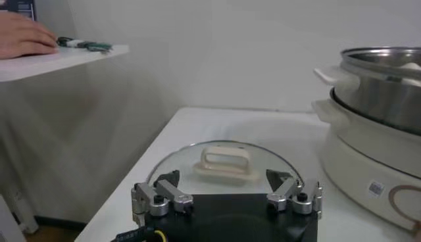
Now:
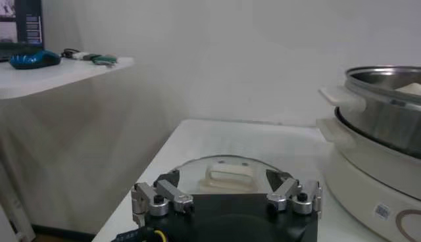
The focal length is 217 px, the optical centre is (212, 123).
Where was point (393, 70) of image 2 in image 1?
[389, 51]
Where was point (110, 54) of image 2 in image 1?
[105, 42]
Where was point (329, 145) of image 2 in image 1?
[326, 128]
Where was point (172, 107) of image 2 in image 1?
[169, 96]
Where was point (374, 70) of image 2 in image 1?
[370, 51]
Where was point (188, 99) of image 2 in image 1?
[185, 87]
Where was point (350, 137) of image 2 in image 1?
[344, 116]
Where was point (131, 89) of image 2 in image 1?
[127, 78]
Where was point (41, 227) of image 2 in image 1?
[44, 219]
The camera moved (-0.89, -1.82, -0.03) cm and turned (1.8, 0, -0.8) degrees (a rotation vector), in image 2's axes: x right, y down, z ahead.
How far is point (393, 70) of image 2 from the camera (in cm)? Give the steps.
In image 1: (389, 51)
Lens distortion: small
With the camera's turn undone = (389, 51) rotated by (-1.8, 0, 0.8) degrees = (388, 61)
Parallax in y = 61 - 70 = -9 px, too small to triangulate
Depth ~ 43.2 cm
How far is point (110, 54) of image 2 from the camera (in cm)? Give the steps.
In image 1: (105, 42)
Lens distortion: small
With the camera's turn undone = (105, 42) rotated by (-1.8, 0, 0.8) degrees = (107, 48)
Parallax in y = 48 - 54 = -6 px, too small to triangulate
Depth ~ 71.0 cm
